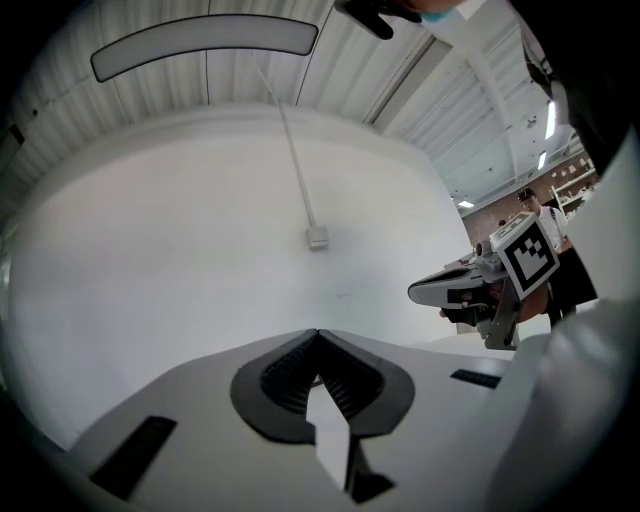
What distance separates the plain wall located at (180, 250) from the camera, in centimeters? About 45.3 cm.
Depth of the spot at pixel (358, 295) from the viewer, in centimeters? About 63.8 cm.
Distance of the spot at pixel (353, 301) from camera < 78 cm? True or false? True.
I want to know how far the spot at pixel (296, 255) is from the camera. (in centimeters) About 59.8 cm.
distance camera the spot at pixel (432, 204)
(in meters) About 1.142 m.
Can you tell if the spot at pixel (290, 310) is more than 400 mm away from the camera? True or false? True.
